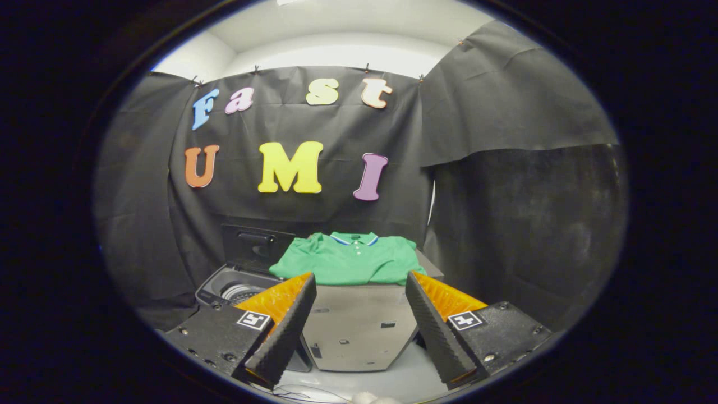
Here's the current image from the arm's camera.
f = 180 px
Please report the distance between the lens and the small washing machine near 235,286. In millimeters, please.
580
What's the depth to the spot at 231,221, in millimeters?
893
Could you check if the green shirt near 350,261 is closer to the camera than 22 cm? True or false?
false
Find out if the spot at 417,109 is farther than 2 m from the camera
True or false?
false
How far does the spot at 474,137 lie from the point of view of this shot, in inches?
21.6
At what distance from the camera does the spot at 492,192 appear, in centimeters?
56.8
